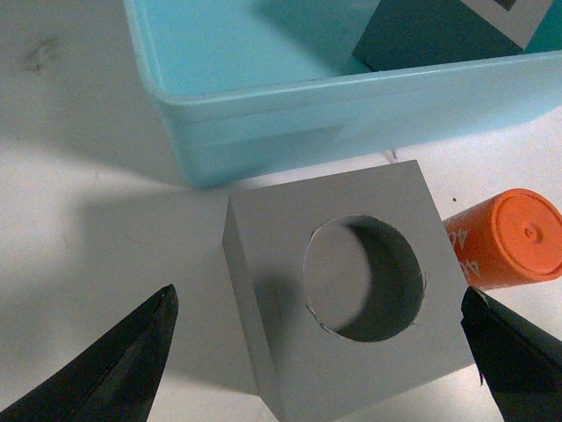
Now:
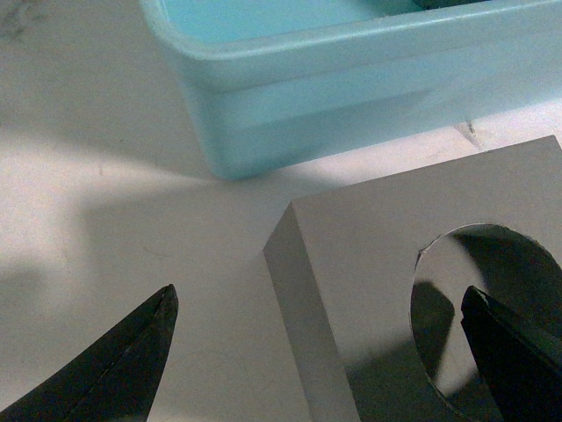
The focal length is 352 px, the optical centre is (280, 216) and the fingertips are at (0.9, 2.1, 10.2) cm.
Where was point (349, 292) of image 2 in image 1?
[263, 251]
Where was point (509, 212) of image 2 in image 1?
[378, 208]
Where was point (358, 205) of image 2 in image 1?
[275, 198]
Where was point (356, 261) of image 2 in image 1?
[270, 233]
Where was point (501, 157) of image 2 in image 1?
[377, 172]
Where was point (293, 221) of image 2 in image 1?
[230, 207]
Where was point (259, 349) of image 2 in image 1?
[215, 318]
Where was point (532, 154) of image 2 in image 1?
[398, 171]
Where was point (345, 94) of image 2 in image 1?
[280, 126]
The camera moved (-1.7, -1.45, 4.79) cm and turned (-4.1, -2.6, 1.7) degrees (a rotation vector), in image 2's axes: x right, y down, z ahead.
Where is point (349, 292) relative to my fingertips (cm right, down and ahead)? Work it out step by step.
Match in image 1: (263, 251)
Lens distortion: small
With the camera's turn undone = (263, 251) rotated by (4.1, 2.6, -1.7) degrees = (280, 226)
Disparity in x = 280 - 349 = -69 px
Pixels from centre = 280 - 280 = 0 px
Depth = (focal length × move right - pixels from centre × move ahead) / disparity = (352 × (-1.7) - 0 × 4.79) / (-69) = (-598.4 - 0) / (-69) = -598.4 / (-69) = 8.7 cm
Right of the camera = (x - centre x) × depth / focal length = (349 - 280) × 8.7 / 352 = 1.7 cm
Down from the camera = (y - centre y) × depth / focal length = (292 - 216) × 8.7 / 352 = 1.9 cm
Offset = (right, down, depth) - fingertips = (1.7, 1.9, 8.7) - (0.9, 2.1, 10.2) = (0.8, -0.2, -1.5) cm
If I closed now, would that point be between the fingertips? maybe
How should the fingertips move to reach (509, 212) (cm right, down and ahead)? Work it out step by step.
Match in image 1: (378, 208)
Lens distortion: small
With the camera's turn undone = (378, 208) rotated by (4.1, 2.6, -1.7) degrees = (395, 179)
Disparity in x = 395 - 509 = -114 px
Pixels from centre = 395 - 280 = 115 px
Depth = (focal length × move right - pixels from centre × move ahead) / disparity = (352 × (-1.7) - 115 × 4.79) / (-114) = (-598.4 - 550.85) / (-114) = -1149.25 / (-114) = 10.1 cm
Right of the camera = (x - centre x) × depth / focal length = (509 - 280) × 10.1 / 352 = 6.6 cm
Down from the camera = (y - centre y) × depth / focal length = (212 - 216) × 10.1 / 352 = -0.1 cm
Offset = (right, down, depth) - fingertips = (6.6, -0.1, 10.1) - (0.9, 2.1, 10.2) = (5.7, -2.2, -0.1) cm
If I closed now, would that point be between the fingertips? no
